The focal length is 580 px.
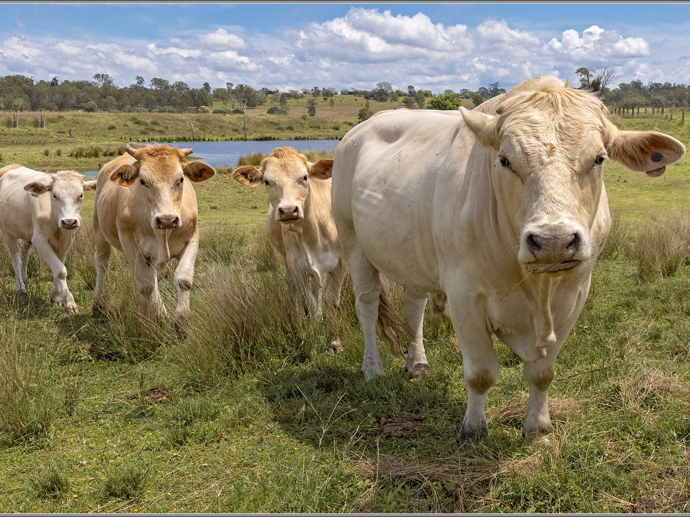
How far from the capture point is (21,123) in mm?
70903

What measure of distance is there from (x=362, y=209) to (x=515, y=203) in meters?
2.00

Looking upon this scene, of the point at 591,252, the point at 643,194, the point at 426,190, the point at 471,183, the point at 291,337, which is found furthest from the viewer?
the point at 643,194

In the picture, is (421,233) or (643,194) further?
(643,194)

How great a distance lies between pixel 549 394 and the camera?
458cm

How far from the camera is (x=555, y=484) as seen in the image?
3.22 meters

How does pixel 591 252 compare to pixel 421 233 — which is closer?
pixel 591 252

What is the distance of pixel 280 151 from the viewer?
6.93m

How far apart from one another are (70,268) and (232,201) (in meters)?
8.28

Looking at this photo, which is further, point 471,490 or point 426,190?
point 426,190

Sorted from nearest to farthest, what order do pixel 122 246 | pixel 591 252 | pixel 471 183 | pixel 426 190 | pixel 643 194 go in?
pixel 591 252
pixel 471 183
pixel 426 190
pixel 122 246
pixel 643 194

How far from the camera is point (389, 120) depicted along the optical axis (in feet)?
17.2

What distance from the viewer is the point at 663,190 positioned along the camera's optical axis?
17272mm

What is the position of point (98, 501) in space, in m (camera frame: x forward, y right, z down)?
(3.57, -1.50, 1.48)

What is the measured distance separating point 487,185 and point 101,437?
340cm

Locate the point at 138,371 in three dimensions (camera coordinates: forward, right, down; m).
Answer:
(5.74, -2.02, 1.11)

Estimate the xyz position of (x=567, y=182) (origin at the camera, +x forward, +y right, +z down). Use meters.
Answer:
(2.73, 1.06, -0.36)

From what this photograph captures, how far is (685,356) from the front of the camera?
506 cm

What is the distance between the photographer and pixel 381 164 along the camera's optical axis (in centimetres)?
474

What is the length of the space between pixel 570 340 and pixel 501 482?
2.39 meters

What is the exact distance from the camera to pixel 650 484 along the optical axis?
10.8 feet

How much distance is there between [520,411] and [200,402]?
2.48 meters

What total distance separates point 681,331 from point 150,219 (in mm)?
5818
